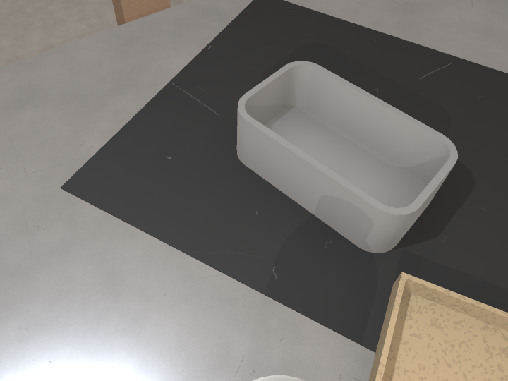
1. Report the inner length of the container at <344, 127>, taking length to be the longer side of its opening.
5.4 in
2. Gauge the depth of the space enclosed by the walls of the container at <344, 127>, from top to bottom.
1.7 in
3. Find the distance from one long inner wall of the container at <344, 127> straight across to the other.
3.0 in
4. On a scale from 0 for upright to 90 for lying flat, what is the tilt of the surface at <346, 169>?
90 deg
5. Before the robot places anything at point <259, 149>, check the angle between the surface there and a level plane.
90 deg
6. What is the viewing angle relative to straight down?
37 deg
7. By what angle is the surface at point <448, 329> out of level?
0 deg
